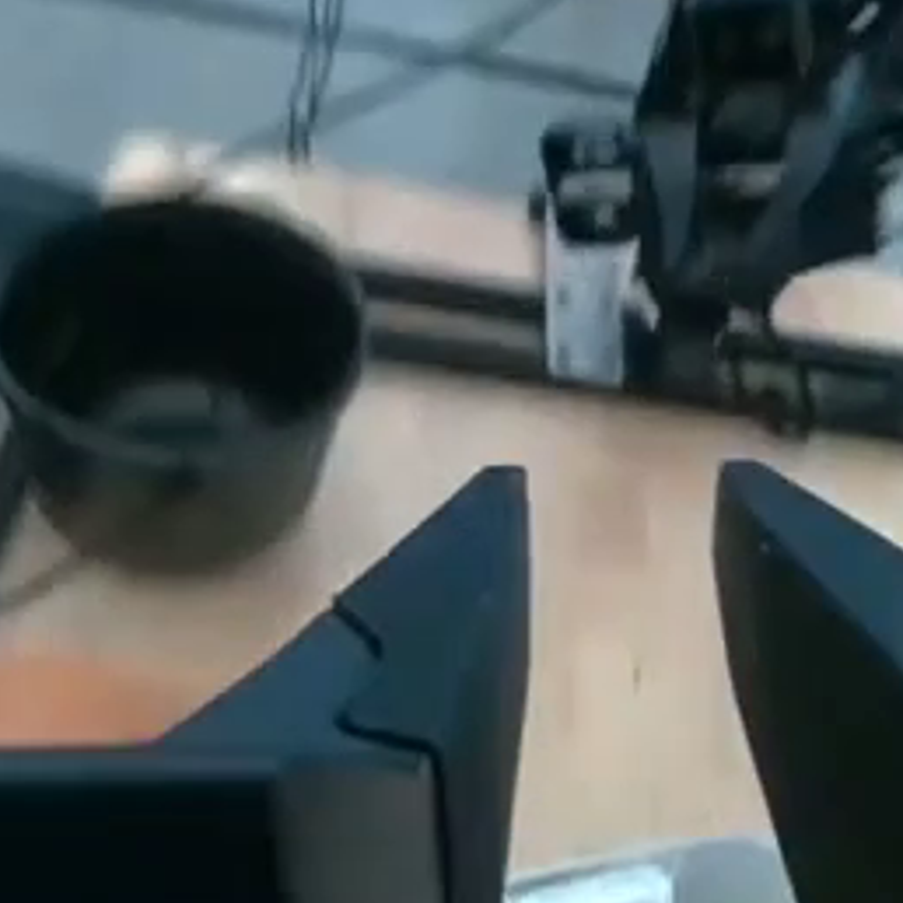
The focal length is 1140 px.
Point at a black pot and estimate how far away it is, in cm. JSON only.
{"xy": [176, 327], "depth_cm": 62.9}
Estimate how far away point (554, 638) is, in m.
0.601
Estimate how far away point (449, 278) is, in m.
0.758
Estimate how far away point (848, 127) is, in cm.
47.6
